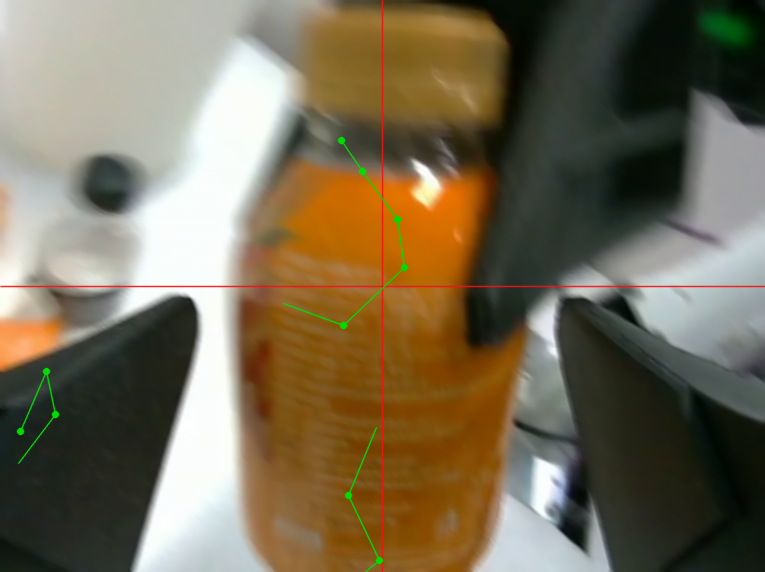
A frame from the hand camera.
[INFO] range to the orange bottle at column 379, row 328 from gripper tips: 1.5 inches
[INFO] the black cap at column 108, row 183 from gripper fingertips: 9.0 inches
